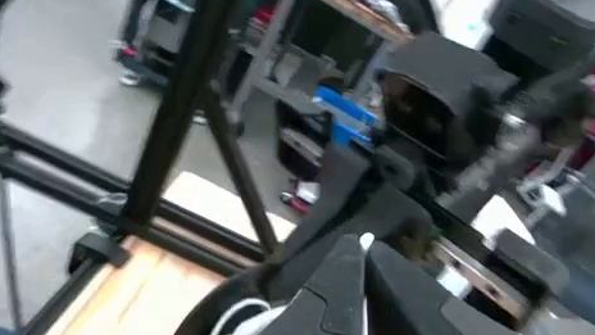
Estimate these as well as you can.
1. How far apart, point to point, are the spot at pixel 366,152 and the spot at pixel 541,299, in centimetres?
10.6 centimetres.
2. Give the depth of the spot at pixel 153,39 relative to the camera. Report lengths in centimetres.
238.0 centimetres.
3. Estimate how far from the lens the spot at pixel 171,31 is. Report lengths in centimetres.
234.3 centimetres.
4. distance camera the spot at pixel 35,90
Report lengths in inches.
77.8 inches.
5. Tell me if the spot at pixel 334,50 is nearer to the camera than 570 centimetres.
Yes.
